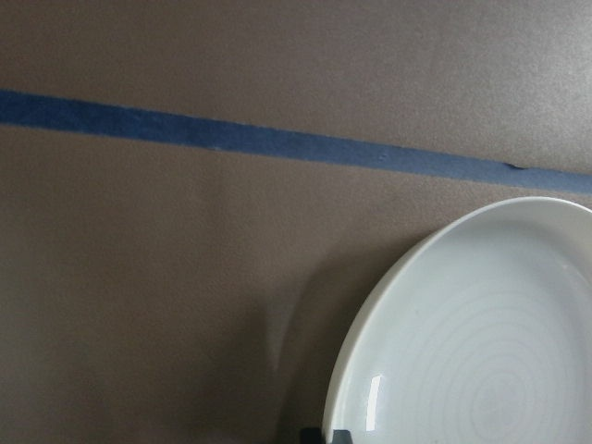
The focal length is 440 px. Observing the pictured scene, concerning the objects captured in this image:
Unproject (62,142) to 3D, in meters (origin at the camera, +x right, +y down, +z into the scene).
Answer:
(-0.072, -0.027, 0.134)

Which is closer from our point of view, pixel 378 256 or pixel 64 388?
pixel 64 388

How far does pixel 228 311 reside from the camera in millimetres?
154

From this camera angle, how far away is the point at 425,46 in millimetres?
182

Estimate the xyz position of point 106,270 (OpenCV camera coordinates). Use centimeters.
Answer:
(-6.0, 1.3, 13.9)

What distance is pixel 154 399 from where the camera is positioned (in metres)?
0.14

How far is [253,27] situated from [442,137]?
9.0cm

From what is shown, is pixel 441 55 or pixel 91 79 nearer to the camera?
pixel 91 79

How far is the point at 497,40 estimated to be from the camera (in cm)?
19.6

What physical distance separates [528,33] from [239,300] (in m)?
0.18

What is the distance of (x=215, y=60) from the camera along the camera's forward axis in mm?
150

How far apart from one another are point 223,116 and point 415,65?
85 mm

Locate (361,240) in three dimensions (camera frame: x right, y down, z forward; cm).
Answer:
(2.6, 0.4, 17.3)

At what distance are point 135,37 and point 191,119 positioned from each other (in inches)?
1.20

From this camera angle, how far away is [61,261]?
134 millimetres

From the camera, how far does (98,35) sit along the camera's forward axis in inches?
5.38

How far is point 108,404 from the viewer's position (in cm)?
14.0

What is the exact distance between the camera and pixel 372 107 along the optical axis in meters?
0.17

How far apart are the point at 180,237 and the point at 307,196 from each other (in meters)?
0.05

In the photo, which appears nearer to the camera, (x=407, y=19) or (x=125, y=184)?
(x=125, y=184)

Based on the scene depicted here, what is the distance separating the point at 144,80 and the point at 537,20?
0.600ft
